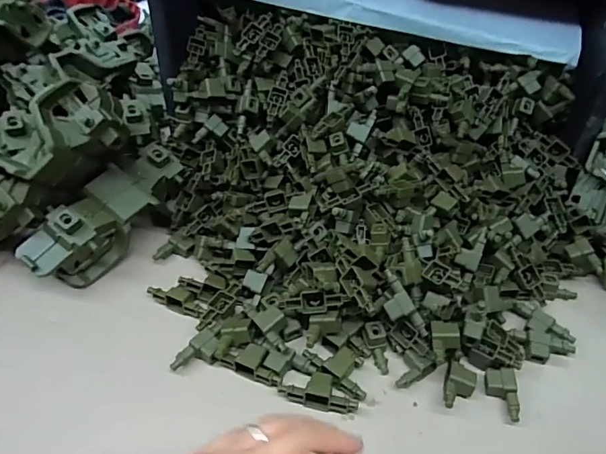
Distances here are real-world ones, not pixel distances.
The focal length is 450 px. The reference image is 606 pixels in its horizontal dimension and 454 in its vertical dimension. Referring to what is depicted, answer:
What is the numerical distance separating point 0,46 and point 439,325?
609 millimetres

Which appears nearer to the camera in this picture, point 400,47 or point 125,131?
point 125,131

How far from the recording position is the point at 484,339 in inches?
16.42

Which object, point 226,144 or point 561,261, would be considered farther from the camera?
point 226,144

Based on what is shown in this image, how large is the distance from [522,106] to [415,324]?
30.6 centimetres

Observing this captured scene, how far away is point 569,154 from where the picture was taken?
1.665 ft

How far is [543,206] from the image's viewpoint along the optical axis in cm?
50.0

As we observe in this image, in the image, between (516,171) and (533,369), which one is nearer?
(533,369)

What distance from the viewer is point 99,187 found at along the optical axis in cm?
49.6

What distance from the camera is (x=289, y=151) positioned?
53.2cm

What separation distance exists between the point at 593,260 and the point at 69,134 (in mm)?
549

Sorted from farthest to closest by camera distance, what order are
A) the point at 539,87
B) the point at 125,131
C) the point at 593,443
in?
the point at 539,87 > the point at 125,131 > the point at 593,443

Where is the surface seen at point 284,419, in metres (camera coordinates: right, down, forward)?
(-0.010, 0.114, 0.267)

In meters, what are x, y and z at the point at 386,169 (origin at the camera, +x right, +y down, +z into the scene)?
(0.092, -0.063, 0.490)

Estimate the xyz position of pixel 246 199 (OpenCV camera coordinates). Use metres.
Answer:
(-0.064, -0.032, 0.527)

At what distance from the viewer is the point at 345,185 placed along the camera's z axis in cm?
47.5

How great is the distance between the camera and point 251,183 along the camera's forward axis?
1.774ft

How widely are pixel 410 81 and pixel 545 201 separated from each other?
8.21 inches

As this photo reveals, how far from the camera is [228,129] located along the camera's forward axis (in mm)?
565

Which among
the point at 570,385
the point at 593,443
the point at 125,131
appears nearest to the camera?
the point at 593,443

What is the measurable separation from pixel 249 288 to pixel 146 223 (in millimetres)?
189

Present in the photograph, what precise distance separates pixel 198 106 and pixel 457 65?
0.32 meters

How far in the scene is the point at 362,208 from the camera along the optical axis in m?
0.49
